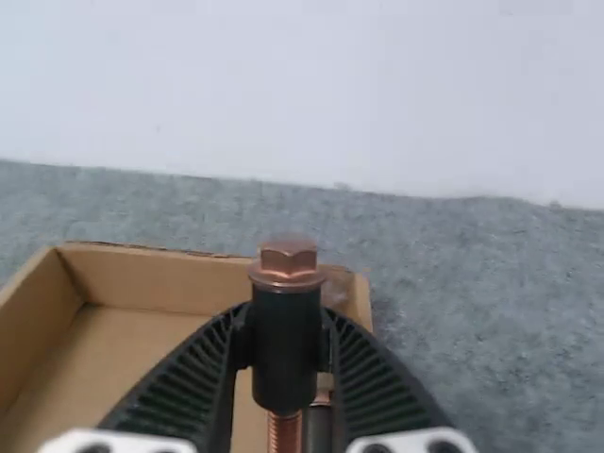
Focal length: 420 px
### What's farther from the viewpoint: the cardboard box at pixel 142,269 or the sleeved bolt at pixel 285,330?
The cardboard box.

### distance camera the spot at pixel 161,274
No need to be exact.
215 mm.

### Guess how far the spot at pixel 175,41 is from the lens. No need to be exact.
279 mm.

